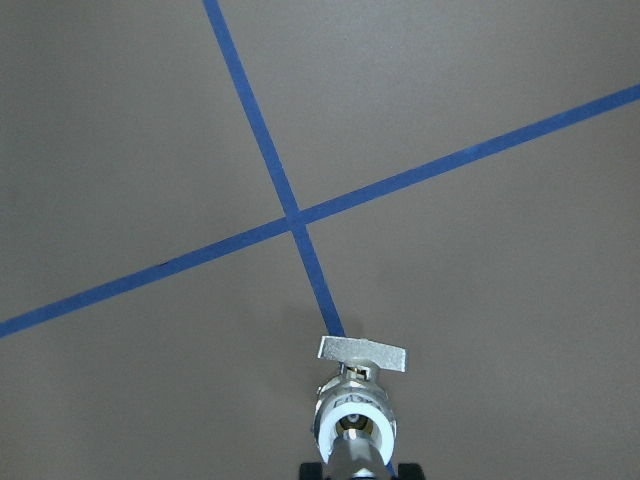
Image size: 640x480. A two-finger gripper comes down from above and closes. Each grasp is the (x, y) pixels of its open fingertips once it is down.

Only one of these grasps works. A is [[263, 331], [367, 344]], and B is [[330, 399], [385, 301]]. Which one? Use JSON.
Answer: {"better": "B", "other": "finger_hits_object"}

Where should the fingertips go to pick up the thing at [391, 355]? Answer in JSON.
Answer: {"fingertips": [[358, 387], [361, 315]]}

